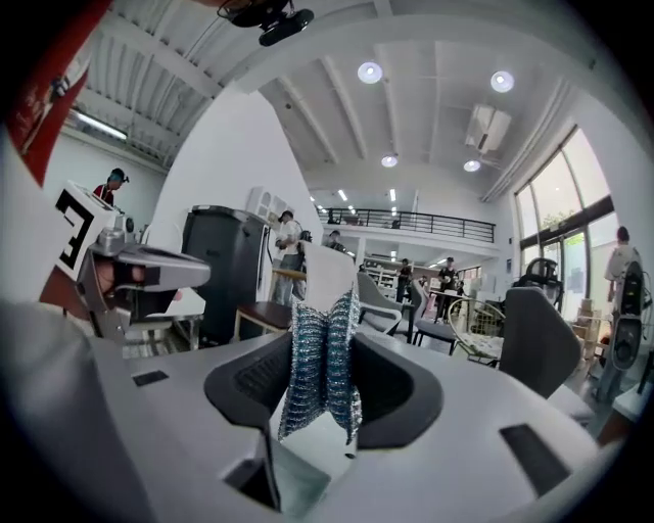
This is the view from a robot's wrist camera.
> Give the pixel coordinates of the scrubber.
[318, 383]
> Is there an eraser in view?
No
